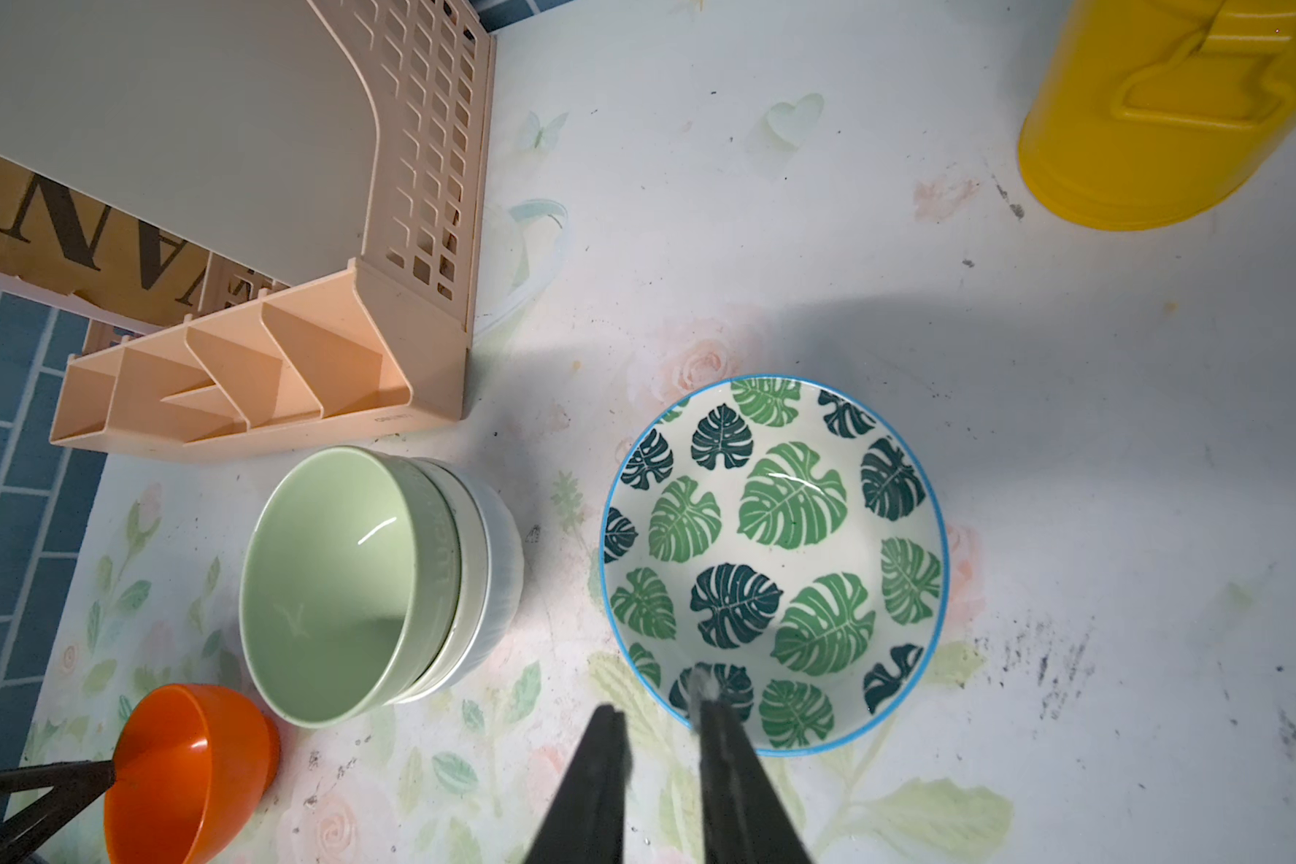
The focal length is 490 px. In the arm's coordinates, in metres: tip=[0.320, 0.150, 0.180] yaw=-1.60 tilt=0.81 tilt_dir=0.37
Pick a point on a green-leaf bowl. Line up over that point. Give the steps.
Green-leaf bowl: at (774, 556)
Where the gripper would land: (765, 649)
Gap right in the image ≈ 0.005 m
Gap up in the image ≈ 0.036 m
Image right, in the arm's axes = (cos(yaw), sin(yaw)) = (cos(-1.60), sin(-1.60)) = (-0.029, -1.000)
Image up, in the arm's axes = (-sin(yaw), cos(yaw)) = (1.000, -0.029)
Move = gap right × image right + gap up × image up = 0.005 × (-0.029, -1.000) + 0.036 × (1.000, -0.029) = (0.036, -0.006) m
New position = tip + move = (0.320, 0.150) + (0.036, -0.006) = (0.356, 0.144) m
Length of the move = √(0.036² + (-0.006)²) = 0.036 m
Lined up before moving (within 0.02 m)? 0.036 ≥ 0.02, so no
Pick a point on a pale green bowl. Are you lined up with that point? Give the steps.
Pale green bowl: at (329, 579)
Where the gripper would land: (765, 649)
Gap right in the image ≈ -0.226 m
Gap up in the image ≈ 0.025 m
Image right, in the arm's axes = (cos(yaw), sin(yaw)) = (cos(-1.60), sin(-1.60)) = (-0.029, -1.000)
Image up, in the arm's axes = (-sin(yaw), cos(yaw)) = (1.000, -0.029)
Move = gap right × image right + gap up × image up = -0.226 × (-0.029, -1.000) + 0.025 × (1.000, -0.029) = (0.032, 0.225) m
New position = tip + move = (0.320, 0.150) + (0.032, 0.225) = (0.352, 0.375) m
Length of the move = √(0.032² + 0.225²) = 0.227 m
Lined up (within 0.02 m)? 0.227 ≥ 0.02, so no
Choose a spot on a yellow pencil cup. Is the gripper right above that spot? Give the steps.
Yellow pencil cup: at (1171, 103)
Where the gripper would land: (765, 649)
Gap right in the image ≈ 0.156 m
Gap up in the image ≈ 0.180 m
Image right, in the arm's axes = (cos(yaw), sin(yaw)) = (cos(-1.60), sin(-1.60)) = (-0.029, -1.000)
Image up, in the arm's axes = (-sin(yaw), cos(yaw)) = (1.000, -0.029)
Move = gap right × image right + gap up × image up = 0.156 × (-0.029, -1.000) + 0.180 × (1.000, -0.029) = (0.175, -0.161) m
New position = tip + move = (0.320, 0.150) + (0.175, -0.161) = (0.495, -0.011) m
Length of the move = √(0.175² + (-0.161)²) = 0.238 m
Lined up (within 0.02 m)? 0.238 ≥ 0.02, so no
